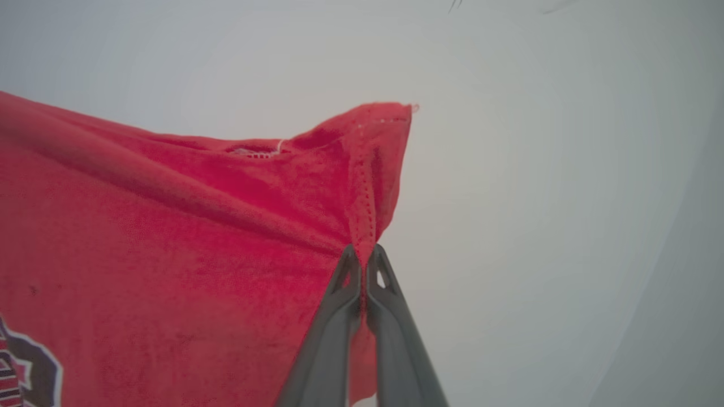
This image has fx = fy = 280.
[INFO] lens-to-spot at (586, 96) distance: 317 millimeters
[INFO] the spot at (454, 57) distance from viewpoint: 323 millimeters
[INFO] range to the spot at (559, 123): 326 millimeters
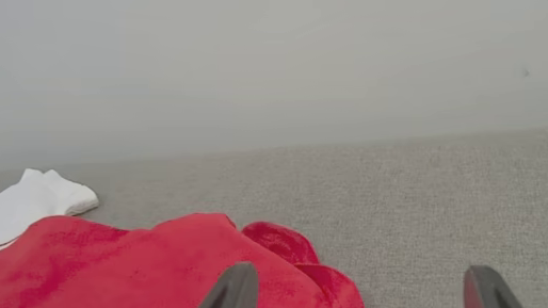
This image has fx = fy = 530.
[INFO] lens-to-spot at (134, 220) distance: 431 millimeters
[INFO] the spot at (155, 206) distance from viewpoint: 444 millimeters
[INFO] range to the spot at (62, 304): 364 millimeters
